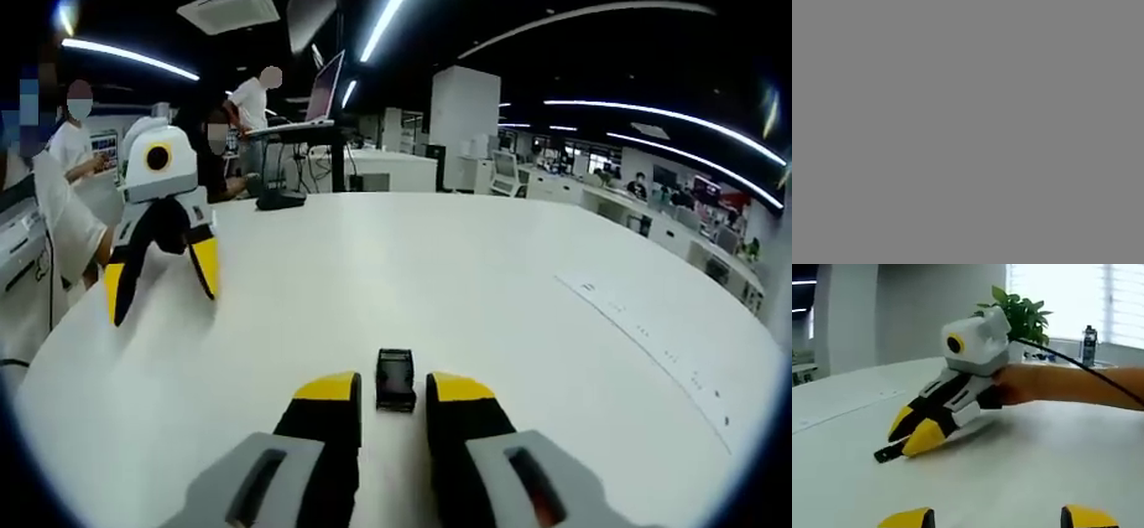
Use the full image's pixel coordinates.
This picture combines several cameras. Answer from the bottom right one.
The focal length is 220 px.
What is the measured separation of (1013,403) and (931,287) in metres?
3.016

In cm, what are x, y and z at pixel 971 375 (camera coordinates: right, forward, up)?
(0.4, 27.6, 2.7)

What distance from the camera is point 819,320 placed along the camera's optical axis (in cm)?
219.8

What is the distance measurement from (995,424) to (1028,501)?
0.531 ft

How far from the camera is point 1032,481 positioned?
183 mm

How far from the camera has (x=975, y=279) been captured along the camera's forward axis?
8.045 ft

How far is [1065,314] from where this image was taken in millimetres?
2084

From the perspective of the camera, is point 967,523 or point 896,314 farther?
point 896,314

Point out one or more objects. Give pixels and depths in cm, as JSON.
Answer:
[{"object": "potted plant", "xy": [1017, 316], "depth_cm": 90.1}, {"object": "buckle", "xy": [887, 454], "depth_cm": 22.6}]

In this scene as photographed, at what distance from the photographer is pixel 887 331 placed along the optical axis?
342.5cm

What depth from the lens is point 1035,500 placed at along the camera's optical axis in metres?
0.157

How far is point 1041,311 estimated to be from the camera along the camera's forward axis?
897 millimetres

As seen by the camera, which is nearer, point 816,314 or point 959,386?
point 959,386

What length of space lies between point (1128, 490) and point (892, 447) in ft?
0.837

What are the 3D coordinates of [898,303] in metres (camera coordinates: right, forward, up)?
(-1.161, 3.188, 1.504)

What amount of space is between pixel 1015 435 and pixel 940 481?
0.128 m

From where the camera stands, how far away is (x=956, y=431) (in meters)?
0.290

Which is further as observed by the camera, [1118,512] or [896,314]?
[896,314]
